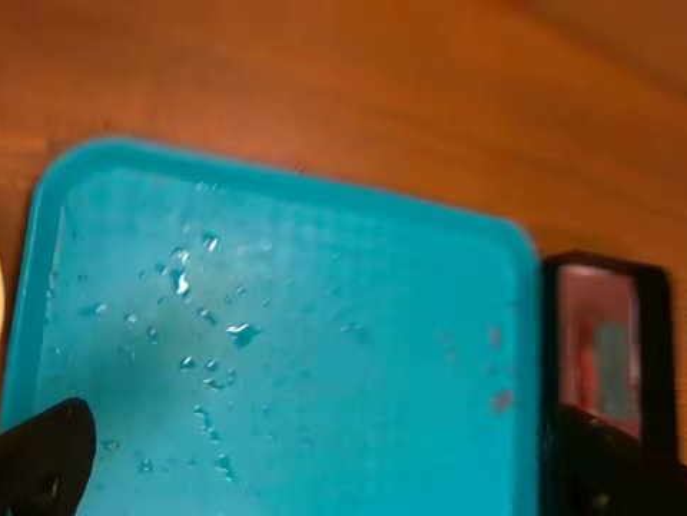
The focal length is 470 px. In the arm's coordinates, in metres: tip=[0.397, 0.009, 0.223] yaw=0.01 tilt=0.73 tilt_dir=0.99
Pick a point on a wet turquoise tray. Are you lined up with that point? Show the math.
Wet turquoise tray: pixel (281, 317)
Where the gripper would land, going straight down: (159, 353)
Gap right in the picture ≈ 0.082 m
Gap up in the picture ≈ 0.024 m
Picture right, in the arm's axes = (cos(yaw), sin(yaw)) = (cos(0.01), sin(0.01)) = (1.000, 0.010)
Picture up, in the arm's axes = (-sin(yaw), cos(yaw)) = (-0.010, 1.000)
Move = gap right · picture right + gap up · picture up = 0.082 · (1.000, 0.010) + 0.024 · (-0.010, 1.000) = (0.082, 0.025) m
Goal = tip + move = (0.397, 0.009) + (0.082, 0.025) = (0.479, 0.034) m
Length of the move = √(0.082² + 0.025²) = 0.086 m
Lined up (within 0.02 m)? 0.086 ≥ 0.02, so no
